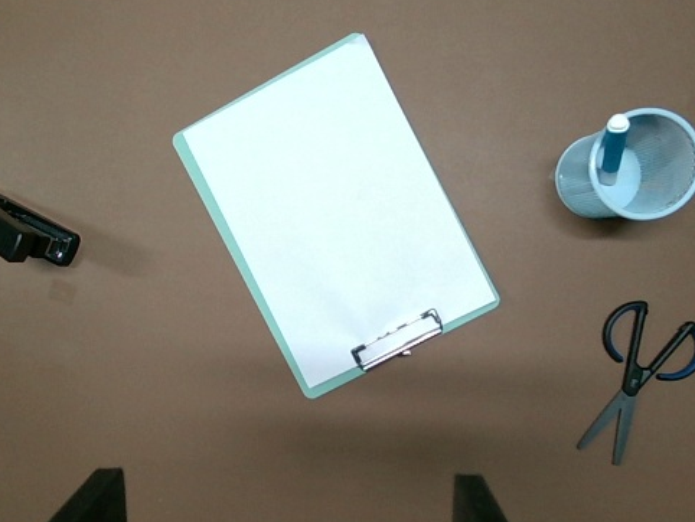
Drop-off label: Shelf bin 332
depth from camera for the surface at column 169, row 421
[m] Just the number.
0.584
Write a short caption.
Office supplies laid out on a brown surface, viewed from above.
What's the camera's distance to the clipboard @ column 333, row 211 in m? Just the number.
0.568
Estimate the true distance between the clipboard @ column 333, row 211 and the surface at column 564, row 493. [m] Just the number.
0.369
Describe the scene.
Several office supplies are spread out on a plain brown surface, seen from above. Blank white paper is held on a pale green board in the middle, with a mesh cup holding a marker and a pair of open scissors to the right. A black object is partly visible at the left edge, and two dark gripper fingers show at the bottom.
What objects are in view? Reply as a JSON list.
["clipboard", "white paper", "mesh pen cup", "marker", "scissors", "black stapler-like object", "gripper fingers"]
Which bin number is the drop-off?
Bin 332
